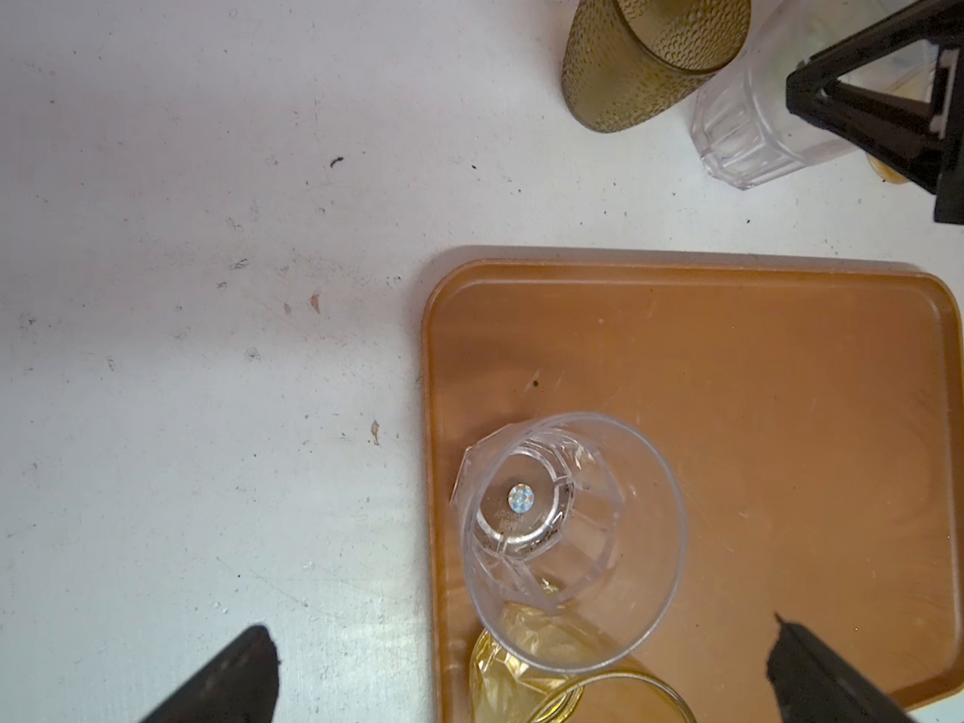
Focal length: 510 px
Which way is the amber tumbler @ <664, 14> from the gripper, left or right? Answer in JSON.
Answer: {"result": "right"}
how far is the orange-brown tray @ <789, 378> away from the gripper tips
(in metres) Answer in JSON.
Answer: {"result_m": 0.289}
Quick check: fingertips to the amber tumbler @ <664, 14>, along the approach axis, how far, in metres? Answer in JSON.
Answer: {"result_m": 0.196}
